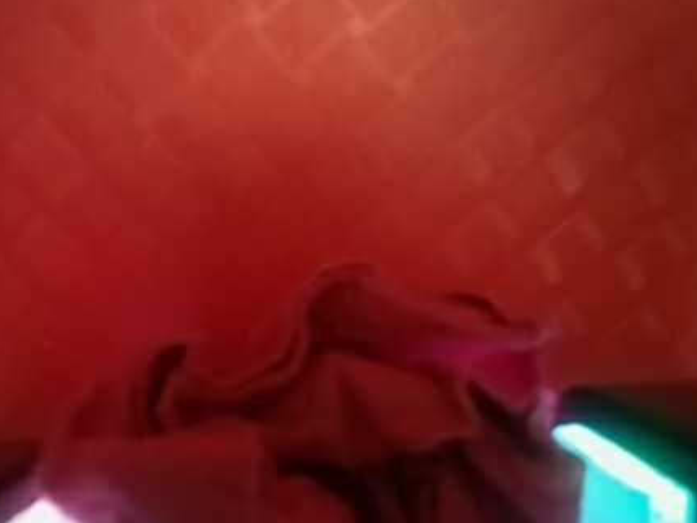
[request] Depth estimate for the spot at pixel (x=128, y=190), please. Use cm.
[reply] about 7 centimeters
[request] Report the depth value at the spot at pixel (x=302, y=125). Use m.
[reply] about 0.07 meters
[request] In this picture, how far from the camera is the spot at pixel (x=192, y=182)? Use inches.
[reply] about 3 inches
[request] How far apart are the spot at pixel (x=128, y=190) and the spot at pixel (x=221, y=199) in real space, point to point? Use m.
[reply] about 0.01 meters
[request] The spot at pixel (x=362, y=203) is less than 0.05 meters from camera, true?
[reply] no
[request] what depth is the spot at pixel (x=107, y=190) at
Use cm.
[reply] about 7 centimeters
